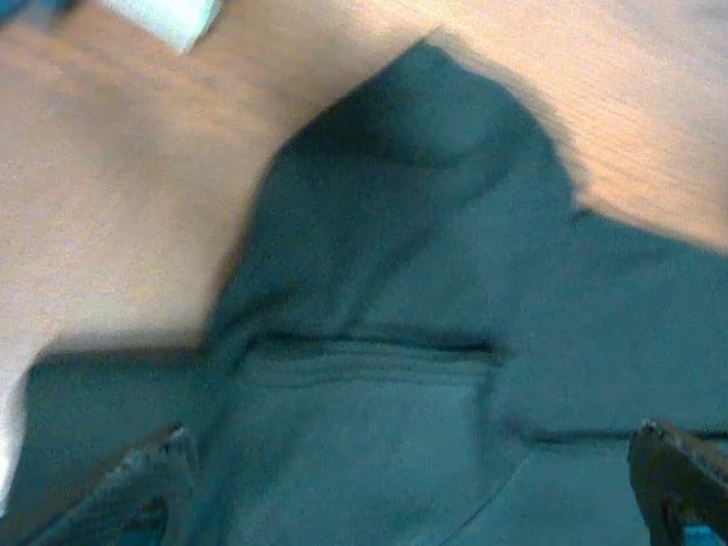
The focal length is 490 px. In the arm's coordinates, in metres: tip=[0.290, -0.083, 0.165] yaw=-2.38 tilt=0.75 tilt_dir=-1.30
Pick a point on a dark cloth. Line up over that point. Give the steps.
Dark cloth: pixel (460, 328)
Going straight down, the gripper lands at: (275, 398)
Offset right in the image ≈ 0.107 m
Offset up in the image ≈ 0.040 m
Image right, in the arm's axes = (cos(yaw), sin(yaw)) = (cos(-2.38), sin(-2.38)) = (-0.724, -0.690)
Image up, in the arm's axes = (-sin(yaw), cos(yaw)) = (0.690, -0.724)
Move = offset right * image right + offset up * image up = 0.107 * (-0.724, -0.690) + 0.040 * (0.690, -0.724) = (-0.050, -0.103) m
Target = tip + move = (0.290, -0.083) + (-0.050, -0.103) = (0.240, -0.186) m
Length of the move = sqrt((-0.050)^2 + (-0.103)^2) = 0.114 m
Lined up before the move (within 0.02 m)? 0.114 >= 0.02, so no
